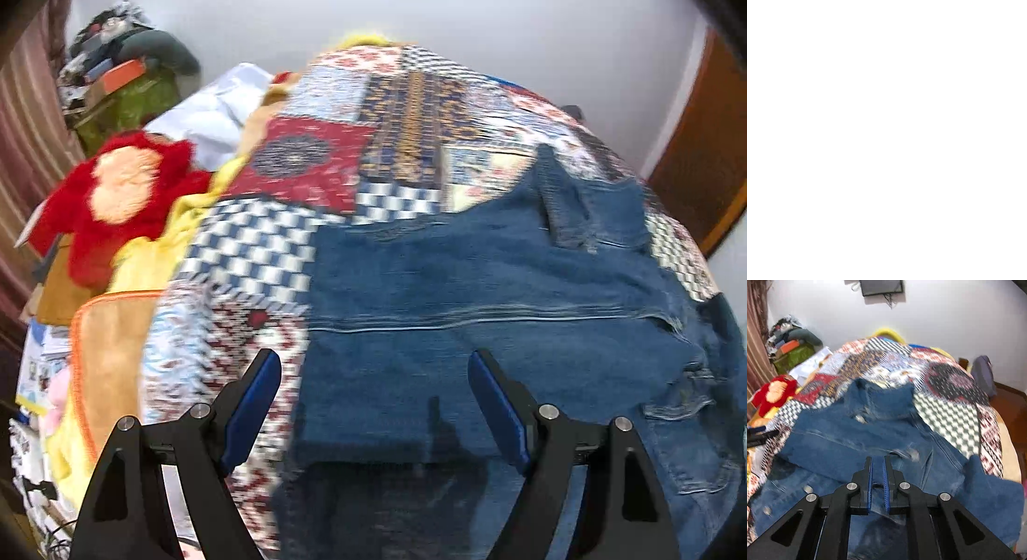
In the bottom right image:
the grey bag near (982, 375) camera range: 108 cm
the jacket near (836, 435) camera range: 30 cm
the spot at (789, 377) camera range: 62 cm
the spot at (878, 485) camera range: 21 cm
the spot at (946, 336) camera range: 111 cm
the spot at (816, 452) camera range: 28 cm
